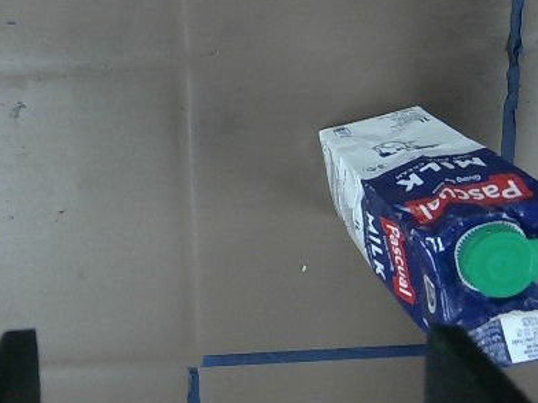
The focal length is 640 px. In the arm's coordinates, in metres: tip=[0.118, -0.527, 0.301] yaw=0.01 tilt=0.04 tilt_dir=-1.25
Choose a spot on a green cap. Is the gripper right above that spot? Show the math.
Green cap: pixel (500, 262)
Where the gripper would land: (194, 131)
Offset right in the picture: about 0.127 m
Offset up in the picture: about -0.027 m
Picture right, in the arm's axes = (cos(yaw), sin(yaw)) = (cos(0.01), sin(0.01)) = (1.000, 0.010)
Picture up, in the arm's axes = (-sin(yaw), cos(yaw)) = (-0.010, 1.000)
Move = offset right * picture right + offset up * picture up = 0.127 * (1.000, 0.010) + (-0.027) * (-0.010, 1.000) = (0.127, -0.026) m
Target = tip + move = (0.118, -0.527) + (0.127, -0.026) = (0.245, -0.553) m
Length of the move = sqrt(0.127^2 + (-0.026)^2) = 0.130 m
Lined up (within 0.02 m)? 0.130 >= 0.02, so no
